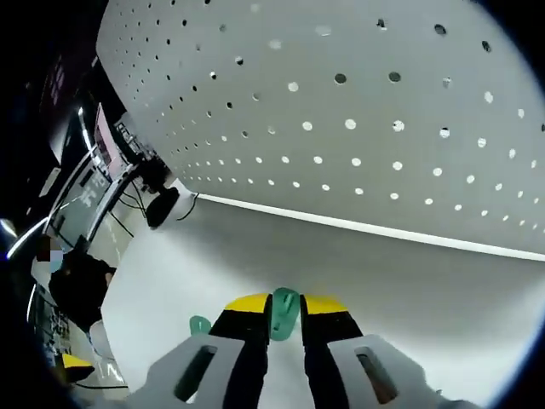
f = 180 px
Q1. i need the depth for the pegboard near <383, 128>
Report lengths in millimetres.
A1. Roughly 74 mm from the viewpoint.

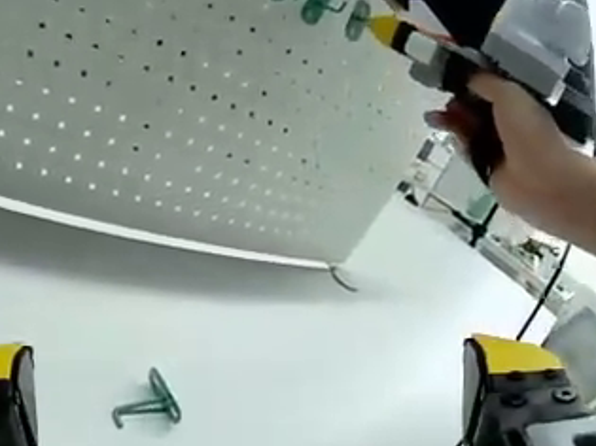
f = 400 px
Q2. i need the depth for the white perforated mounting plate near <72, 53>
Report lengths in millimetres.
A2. Roughly 271 mm from the viewpoint.

